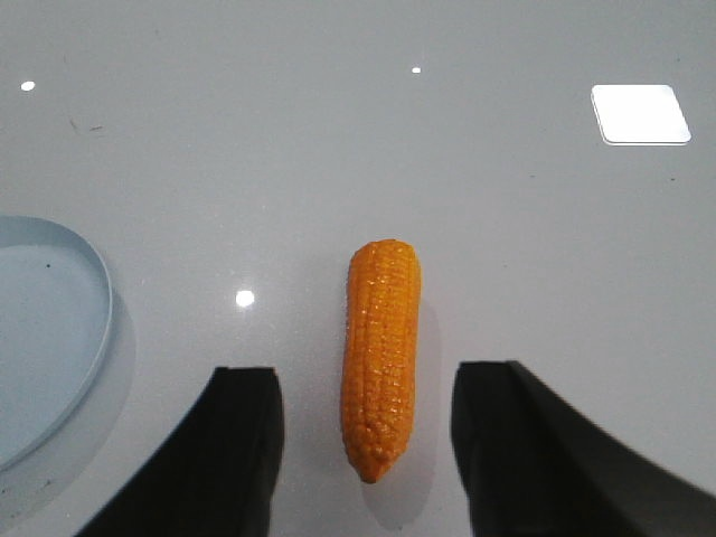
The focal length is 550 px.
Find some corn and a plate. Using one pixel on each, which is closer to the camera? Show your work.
Corn: at (384, 274), depth: about 31.0 cm
Plate: at (56, 288), depth: about 36.9 cm
Depths: 31.0 < 36.9
Closer to the camera: corn
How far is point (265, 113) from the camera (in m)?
0.460
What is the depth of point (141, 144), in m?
0.445
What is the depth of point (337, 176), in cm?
41.7
